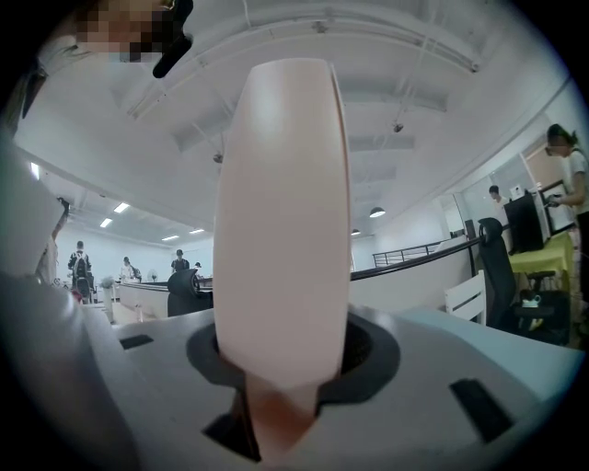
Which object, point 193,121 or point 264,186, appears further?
point 193,121

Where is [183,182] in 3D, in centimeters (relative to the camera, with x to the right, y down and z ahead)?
(-237.9, -105.5, 239.3)

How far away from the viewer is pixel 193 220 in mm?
2804

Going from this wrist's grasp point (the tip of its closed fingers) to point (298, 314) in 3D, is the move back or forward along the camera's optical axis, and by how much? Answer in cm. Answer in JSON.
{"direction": "back", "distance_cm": 5.2}

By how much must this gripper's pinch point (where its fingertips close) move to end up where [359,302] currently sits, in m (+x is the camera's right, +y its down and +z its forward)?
(0.336, 0.308, 0.527)

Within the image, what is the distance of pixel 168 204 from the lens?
2.145m

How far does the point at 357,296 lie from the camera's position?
0.643 metres

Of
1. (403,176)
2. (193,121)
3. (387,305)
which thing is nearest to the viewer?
(387,305)

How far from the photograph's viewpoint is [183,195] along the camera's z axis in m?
2.451

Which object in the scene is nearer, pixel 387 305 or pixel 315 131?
pixel 315 131

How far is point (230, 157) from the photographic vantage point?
60mm

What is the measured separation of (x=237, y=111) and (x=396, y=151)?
4.429 meters

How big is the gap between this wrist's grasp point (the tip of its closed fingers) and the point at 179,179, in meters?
3.437

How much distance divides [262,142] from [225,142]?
3.095 metres

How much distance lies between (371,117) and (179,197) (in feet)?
13.948

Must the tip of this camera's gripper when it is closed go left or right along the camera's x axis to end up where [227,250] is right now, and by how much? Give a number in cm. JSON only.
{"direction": "left", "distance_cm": 2.3}

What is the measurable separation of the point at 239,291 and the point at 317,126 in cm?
8.8

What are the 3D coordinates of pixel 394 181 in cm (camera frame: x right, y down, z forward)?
(328.2, -167.7, 389.6)

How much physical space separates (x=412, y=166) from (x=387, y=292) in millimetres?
4159

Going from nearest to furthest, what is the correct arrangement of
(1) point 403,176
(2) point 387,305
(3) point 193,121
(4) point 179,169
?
(2) point 387,305, (3) point 193,121, (4) point 179,169, (1) point 403,176

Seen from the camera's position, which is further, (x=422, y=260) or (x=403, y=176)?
(x=403, y=176)

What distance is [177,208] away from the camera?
2.344m

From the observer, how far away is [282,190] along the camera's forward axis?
58mm

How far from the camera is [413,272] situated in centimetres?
61.6

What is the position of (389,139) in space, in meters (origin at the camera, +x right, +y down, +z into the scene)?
(2.269, -2.236, 2.592)

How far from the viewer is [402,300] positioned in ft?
1.963

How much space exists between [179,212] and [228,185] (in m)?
3.382
